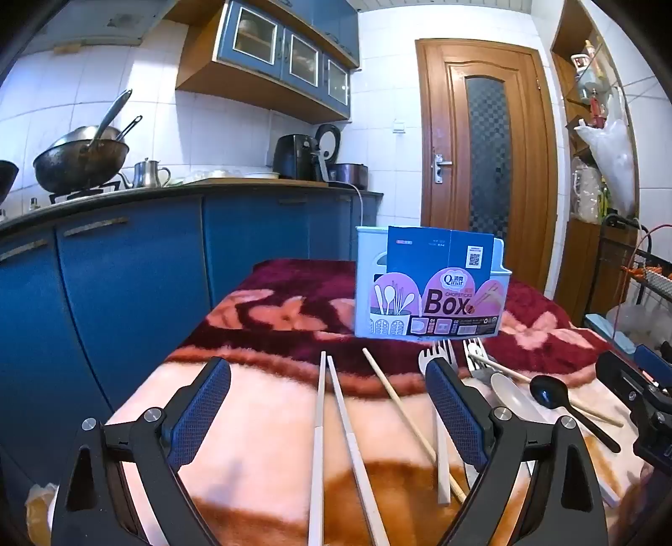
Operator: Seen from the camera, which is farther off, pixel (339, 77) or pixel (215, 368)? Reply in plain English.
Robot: Measured from the camera, the farther of pixel (339, 77) and pixel (215, 368) is pixel (339, 77).
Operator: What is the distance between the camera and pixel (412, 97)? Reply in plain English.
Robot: From the lens, pixel (412, 97) is about 1.25 m away.
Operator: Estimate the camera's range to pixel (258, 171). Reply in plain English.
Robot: From the lens, pixel (258, 171) is about 1.32 m away.
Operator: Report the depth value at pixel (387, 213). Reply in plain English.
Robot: Along the camera's viewing axis, pixel (387, 213) is 1.59 m out.
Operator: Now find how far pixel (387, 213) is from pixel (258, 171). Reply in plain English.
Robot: The Euclidean distance from pixel (258, 171) to pixel (387, 213) measures 0.84 m.
